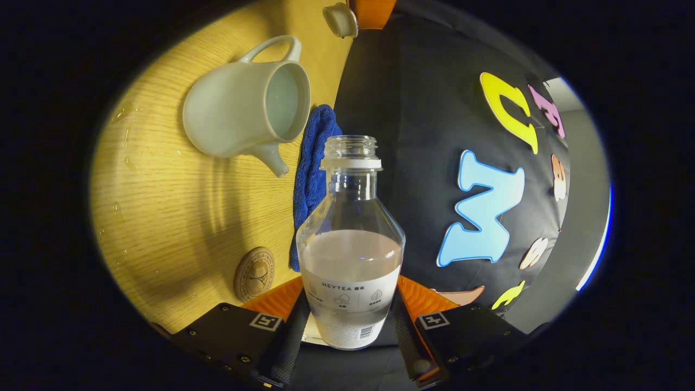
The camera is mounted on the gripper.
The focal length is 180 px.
The camera sees the round wooden coaster at x=254, y=273 at a depth of 18 centimeters.
Relative to the camera, the pale teapot at x=244, y=108 sits at a depth of 7 centimeters.
Point x=206, y=162 appears at a camera distance of 12 centimeters.
The depth at point x=220, y=286 is 13 centimeters.
The distance between the lens and point x=411, y=147 is 36 centimeters.
The estimated depth of point x=334, y=187 from the camera is 10 centimeters.
